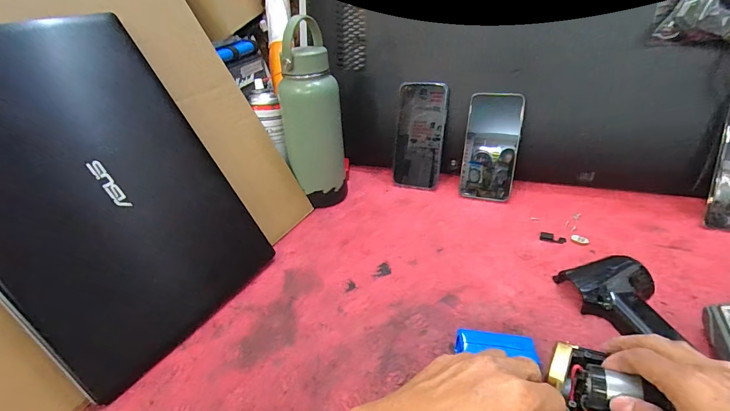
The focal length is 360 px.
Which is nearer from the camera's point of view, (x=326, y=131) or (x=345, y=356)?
(x=345, y=356)

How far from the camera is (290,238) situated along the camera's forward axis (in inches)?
20.58

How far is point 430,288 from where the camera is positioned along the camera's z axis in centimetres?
40.6

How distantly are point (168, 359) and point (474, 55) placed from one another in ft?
1.87

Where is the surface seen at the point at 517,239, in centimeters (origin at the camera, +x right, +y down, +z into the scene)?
(20.0, 4.4, 48.4)

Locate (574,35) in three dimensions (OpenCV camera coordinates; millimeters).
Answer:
(285, -232, 501)

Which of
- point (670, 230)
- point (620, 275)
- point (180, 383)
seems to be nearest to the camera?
point (180, 383)

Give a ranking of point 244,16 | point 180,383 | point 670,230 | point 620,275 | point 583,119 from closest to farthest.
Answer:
1. point 180,383
2. point 620,275
3. point 670,230
4. point 583,119
5. point 244,16

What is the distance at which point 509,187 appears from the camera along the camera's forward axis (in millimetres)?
560

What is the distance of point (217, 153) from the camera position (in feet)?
1.49

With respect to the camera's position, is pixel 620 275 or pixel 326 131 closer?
pixel 620 275

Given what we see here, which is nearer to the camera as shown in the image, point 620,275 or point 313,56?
point 620,275

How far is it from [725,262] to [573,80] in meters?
0.29

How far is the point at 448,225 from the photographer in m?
0.51

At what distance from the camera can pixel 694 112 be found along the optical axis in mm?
479

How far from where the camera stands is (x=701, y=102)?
47.1 cm

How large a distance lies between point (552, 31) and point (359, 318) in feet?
1.51

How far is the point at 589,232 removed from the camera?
1.586ft

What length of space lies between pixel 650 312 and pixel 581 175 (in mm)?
274

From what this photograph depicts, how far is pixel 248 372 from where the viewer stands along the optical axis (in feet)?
1.12

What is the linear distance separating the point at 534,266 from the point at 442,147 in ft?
0.82

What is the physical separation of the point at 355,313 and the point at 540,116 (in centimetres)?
40.7

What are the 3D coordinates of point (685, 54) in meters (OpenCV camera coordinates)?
(0.399, -0.187, 0.459)
